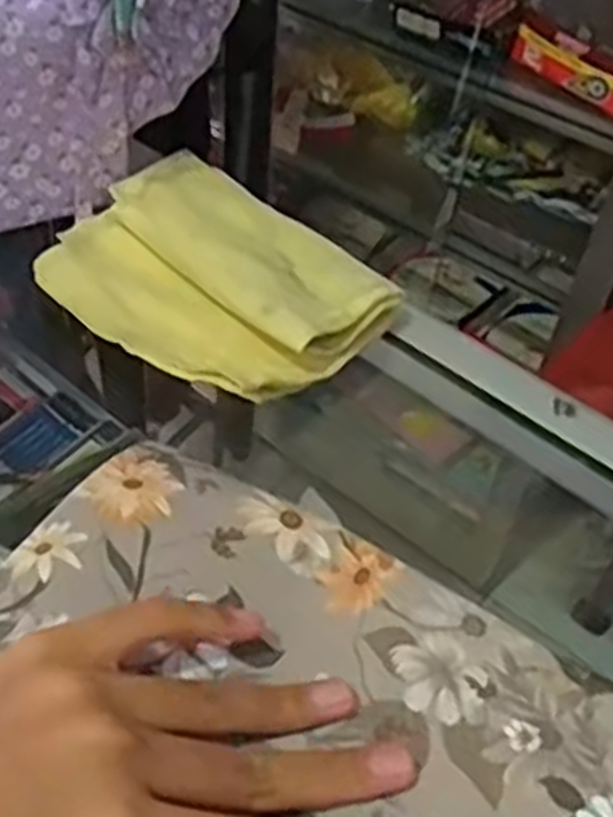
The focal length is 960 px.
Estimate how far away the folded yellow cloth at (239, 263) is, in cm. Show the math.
Edges: (109, 187), (364, 349)
Actual span ~ 16.1 cm
Apparent span = sqrt((364 - 109)**2 + (349 - 187)**2) = 302 px
Distance = focal length * actual span / apparent span = 960 * 16.1 / 302 = 51.2 cm
